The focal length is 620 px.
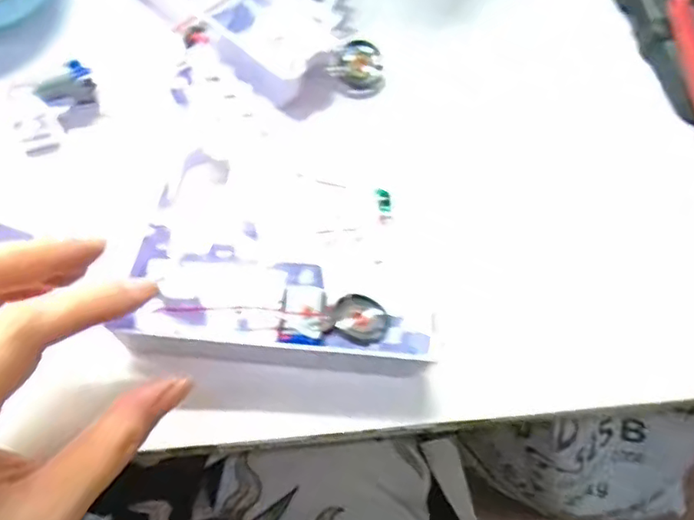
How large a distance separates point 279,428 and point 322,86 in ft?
0.59

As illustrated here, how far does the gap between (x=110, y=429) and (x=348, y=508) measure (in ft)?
0.83

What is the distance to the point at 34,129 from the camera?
1.006 feet

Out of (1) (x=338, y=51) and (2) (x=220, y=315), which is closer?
(2) (x=220, y=315)

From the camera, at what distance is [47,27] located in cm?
34.5

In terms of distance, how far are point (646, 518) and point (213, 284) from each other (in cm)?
80.3

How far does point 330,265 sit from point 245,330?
4.8 centimetres

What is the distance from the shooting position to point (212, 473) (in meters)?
0.45

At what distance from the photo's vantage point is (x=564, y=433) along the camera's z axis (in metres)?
0.61

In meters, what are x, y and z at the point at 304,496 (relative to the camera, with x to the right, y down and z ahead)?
(-0.030, 0.167, 0.433)

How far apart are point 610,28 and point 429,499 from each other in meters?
0.36

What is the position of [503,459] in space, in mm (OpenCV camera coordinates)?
(191, 244, 752)

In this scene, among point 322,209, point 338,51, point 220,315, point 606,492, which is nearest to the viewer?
point 220,315

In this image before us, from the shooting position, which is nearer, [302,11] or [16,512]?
[16,512]

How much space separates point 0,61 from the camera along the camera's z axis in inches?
13.31

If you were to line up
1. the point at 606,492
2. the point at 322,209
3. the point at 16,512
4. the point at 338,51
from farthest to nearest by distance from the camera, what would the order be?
1. the point at 606,492
2. the point at 338,51
3. the point at 322,209
4. the point at 16,512

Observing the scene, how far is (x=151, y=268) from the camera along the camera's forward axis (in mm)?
272

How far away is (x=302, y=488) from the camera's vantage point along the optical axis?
438mm

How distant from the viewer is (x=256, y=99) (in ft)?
1.06

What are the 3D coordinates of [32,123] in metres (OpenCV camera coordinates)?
(-0.156, -0.068, 0.306)

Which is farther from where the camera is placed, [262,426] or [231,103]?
[231,103]

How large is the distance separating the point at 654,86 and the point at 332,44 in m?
0.18

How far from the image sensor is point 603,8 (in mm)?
365
